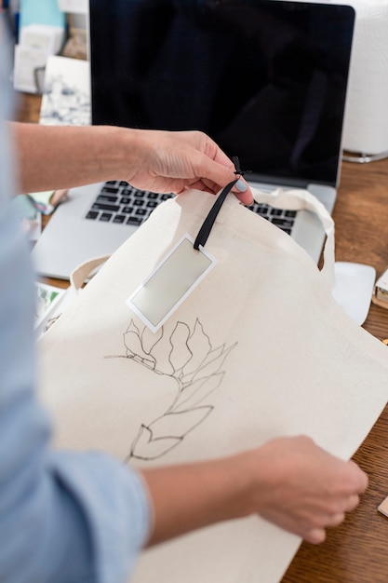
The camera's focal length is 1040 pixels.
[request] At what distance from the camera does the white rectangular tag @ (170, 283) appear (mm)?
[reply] 1031 mm
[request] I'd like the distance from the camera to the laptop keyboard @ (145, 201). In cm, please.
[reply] 132.3 cm
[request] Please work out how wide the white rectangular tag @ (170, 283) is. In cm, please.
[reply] 4.3 cm
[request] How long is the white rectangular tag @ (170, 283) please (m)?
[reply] 0.094 m
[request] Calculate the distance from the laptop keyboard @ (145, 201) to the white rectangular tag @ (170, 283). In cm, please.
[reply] 31.4 cm
